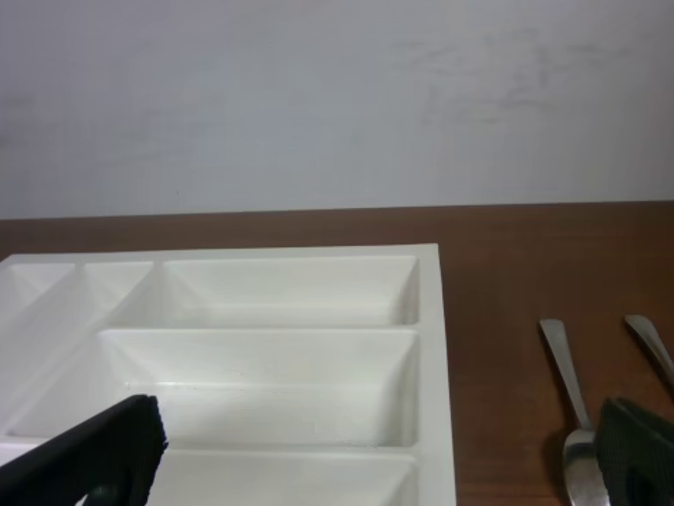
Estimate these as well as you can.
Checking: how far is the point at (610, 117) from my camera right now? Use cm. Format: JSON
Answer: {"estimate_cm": 52.2}
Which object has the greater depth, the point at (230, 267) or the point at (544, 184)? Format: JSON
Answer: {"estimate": "point at (544, 184)"}
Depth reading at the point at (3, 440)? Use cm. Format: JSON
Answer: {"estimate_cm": 27.0}
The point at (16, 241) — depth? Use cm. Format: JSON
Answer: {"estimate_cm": 65.0}
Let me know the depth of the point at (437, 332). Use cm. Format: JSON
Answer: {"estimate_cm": 30.3}
